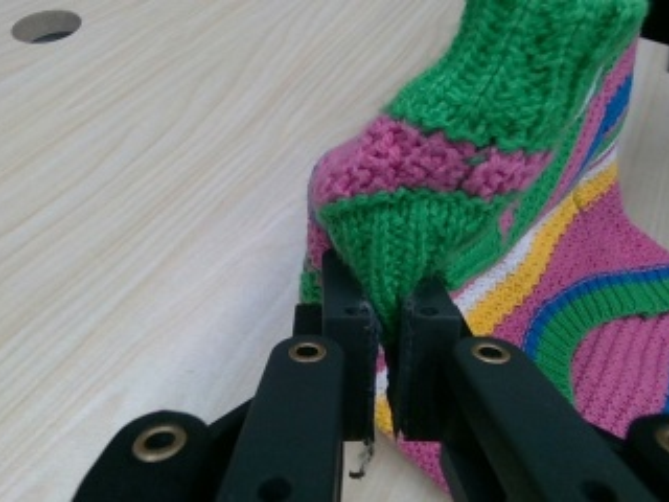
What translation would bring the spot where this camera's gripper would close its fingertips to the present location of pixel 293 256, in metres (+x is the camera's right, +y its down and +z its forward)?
(-0.029, -0.005, 0.115)

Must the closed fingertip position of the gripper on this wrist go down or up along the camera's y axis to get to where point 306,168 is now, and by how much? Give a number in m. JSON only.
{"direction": "up", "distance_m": 0.056}

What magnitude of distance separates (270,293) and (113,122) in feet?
0.531

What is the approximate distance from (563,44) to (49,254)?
236mm

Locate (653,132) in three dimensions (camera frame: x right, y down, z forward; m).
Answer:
(0.208, -0.077, 0.295)

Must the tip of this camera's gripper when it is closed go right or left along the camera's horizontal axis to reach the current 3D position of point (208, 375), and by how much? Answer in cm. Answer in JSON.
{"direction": "left", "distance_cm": 6.2}

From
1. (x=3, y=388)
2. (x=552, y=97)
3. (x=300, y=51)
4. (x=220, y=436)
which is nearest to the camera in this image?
(x=220, y=436)

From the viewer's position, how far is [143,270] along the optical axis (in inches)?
8.67

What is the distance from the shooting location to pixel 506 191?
0.088 metres

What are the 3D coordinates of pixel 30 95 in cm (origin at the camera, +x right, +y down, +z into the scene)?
(-20.0, -10.3, 29.5)

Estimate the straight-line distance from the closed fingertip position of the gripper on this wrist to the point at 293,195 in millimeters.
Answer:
147

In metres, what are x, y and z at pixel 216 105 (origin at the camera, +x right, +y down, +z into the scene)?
(-0.077, -0.094, 0.294)

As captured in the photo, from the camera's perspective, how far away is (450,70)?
8.7 cm

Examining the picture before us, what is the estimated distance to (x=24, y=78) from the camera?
30.4 centimetres

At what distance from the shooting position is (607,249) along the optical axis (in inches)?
8.84

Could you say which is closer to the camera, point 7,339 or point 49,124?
point 7,339

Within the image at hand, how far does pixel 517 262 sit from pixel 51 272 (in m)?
0.222

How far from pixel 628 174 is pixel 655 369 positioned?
0.132m

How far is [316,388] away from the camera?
0.065 metres

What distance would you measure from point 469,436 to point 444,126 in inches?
2.11

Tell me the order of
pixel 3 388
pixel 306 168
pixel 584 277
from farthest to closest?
pixel 306 168, pixel 584 277, pixel 3 388

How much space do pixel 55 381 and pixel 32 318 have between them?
0.035 meters

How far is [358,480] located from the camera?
0.560 ft

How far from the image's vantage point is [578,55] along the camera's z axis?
3.24 inches

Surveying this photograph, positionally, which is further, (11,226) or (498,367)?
(11,226)

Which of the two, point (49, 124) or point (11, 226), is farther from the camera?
point (49, 124)

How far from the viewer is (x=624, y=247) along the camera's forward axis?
0.227m
